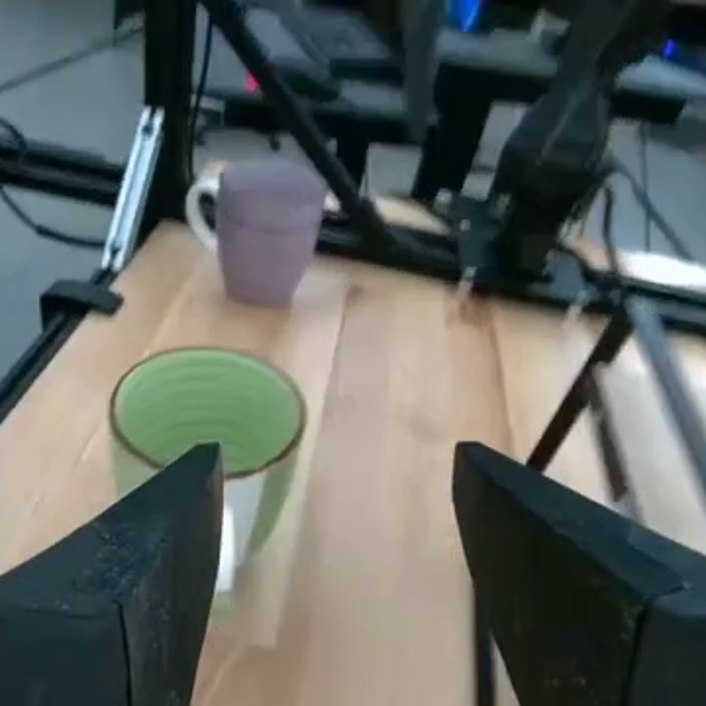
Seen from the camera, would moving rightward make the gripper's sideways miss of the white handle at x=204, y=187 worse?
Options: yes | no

yes

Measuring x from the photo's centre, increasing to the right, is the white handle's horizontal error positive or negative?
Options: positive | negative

negative

